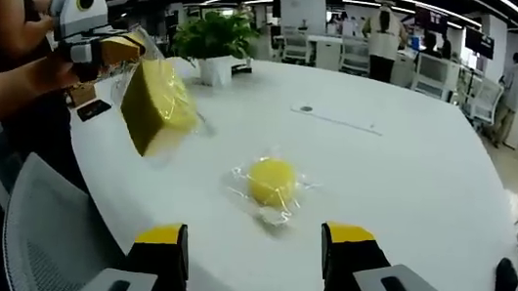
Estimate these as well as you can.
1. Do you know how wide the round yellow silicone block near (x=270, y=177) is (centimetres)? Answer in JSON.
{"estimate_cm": 7.4}
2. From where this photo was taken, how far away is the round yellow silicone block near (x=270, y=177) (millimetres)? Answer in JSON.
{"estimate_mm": 319}
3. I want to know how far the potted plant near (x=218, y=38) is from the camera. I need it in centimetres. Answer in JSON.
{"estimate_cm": 74.4}
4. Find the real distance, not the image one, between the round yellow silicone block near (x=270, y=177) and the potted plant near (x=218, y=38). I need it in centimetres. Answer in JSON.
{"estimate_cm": 63.7}
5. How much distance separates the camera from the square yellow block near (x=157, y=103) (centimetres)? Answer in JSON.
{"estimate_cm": 15.6}
